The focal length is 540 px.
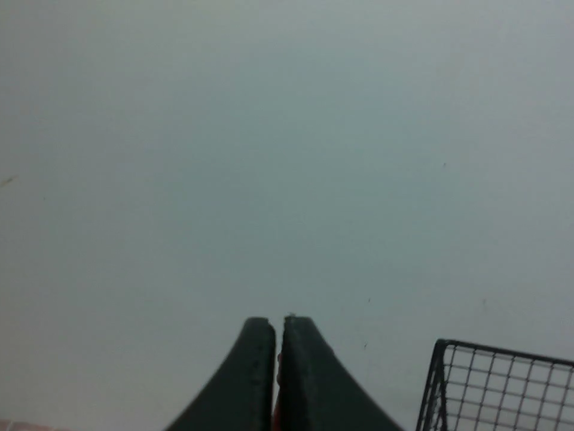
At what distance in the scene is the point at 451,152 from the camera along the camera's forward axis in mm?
485

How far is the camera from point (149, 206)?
513 millimetres

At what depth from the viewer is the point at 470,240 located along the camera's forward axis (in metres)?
0.495

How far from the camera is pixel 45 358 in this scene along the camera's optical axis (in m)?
0.549

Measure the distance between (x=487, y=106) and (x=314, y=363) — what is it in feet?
1.437

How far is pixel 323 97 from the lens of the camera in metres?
0.487

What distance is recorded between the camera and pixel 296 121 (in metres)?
0.491

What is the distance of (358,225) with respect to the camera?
500 millimetres

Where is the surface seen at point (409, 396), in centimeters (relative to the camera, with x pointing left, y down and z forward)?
(-11.8, 17.5, 52.4)

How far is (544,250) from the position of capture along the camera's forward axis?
1.614ft

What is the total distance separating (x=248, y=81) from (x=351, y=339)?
26.1 cm

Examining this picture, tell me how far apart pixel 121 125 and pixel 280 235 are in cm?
18.2

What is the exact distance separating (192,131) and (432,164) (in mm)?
220

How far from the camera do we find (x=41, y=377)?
555 mm

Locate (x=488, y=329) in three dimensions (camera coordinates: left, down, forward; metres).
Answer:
(-0.186, 0.106, 0.507)

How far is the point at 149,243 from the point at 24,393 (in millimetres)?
219

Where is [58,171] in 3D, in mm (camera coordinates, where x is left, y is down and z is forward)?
(220, -42, 515)

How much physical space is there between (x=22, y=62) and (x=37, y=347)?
0.282 m
